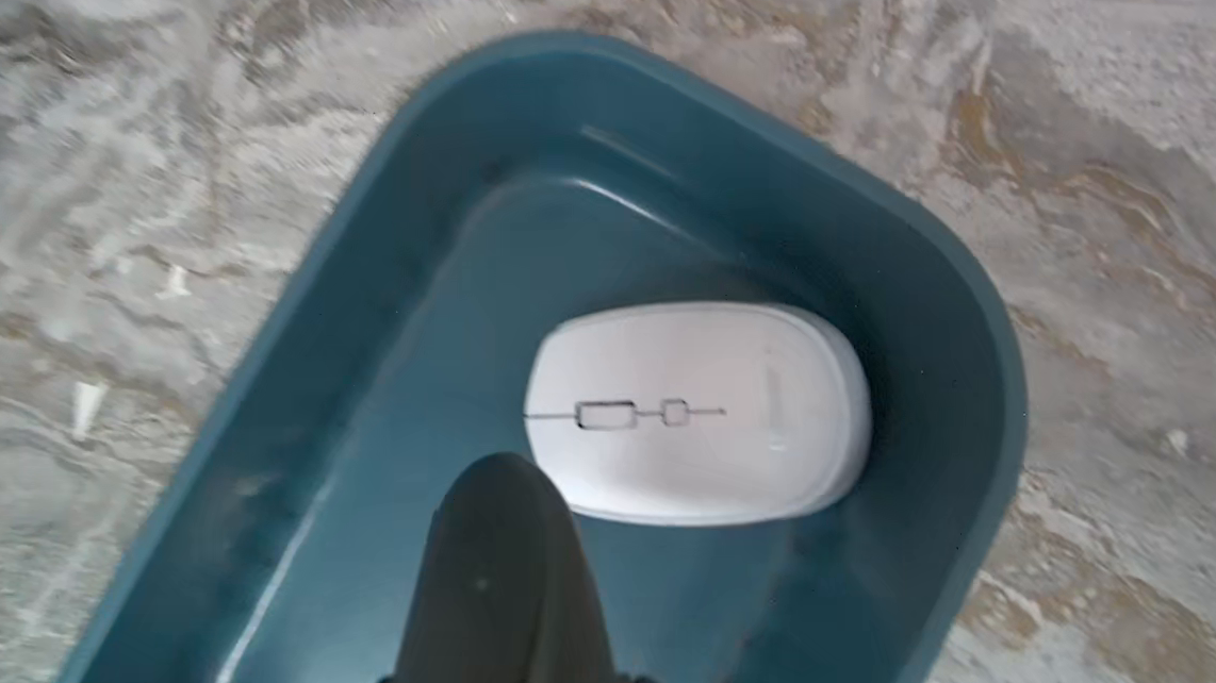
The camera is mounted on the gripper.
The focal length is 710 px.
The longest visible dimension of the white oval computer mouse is 9.9 centimetres.
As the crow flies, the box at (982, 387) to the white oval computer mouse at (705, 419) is 6.7 centimetres.
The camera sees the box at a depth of 16.6 centimetres.
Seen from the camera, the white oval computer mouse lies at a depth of 20.0 centimetres.
